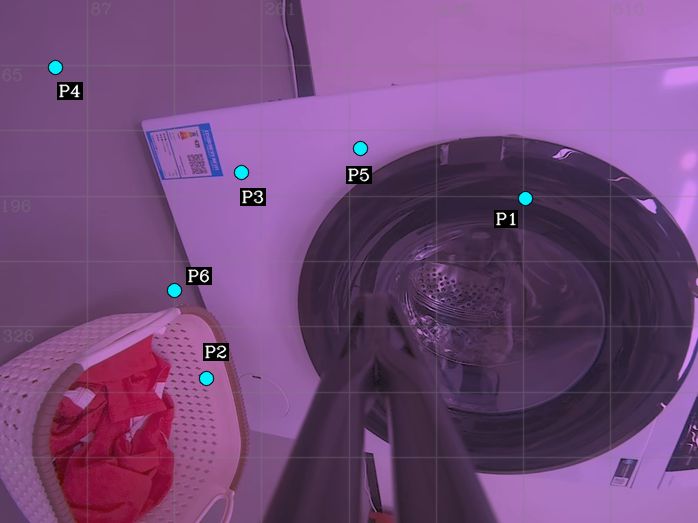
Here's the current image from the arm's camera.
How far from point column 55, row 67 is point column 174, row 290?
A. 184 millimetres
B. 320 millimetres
B. 320 millimetres
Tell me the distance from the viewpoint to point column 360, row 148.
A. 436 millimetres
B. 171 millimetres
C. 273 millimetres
A. 436 millimetres
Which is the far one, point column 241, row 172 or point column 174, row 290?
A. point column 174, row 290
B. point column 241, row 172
A. point column 174, row 290
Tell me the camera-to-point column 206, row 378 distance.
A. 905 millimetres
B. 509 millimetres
B. 509 millimetres
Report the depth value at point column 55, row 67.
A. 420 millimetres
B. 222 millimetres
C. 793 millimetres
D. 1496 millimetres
A. 420 millimetres
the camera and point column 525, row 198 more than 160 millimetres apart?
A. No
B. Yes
B. Yes
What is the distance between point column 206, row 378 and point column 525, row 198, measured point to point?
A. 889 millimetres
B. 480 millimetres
B. 480 millimetres
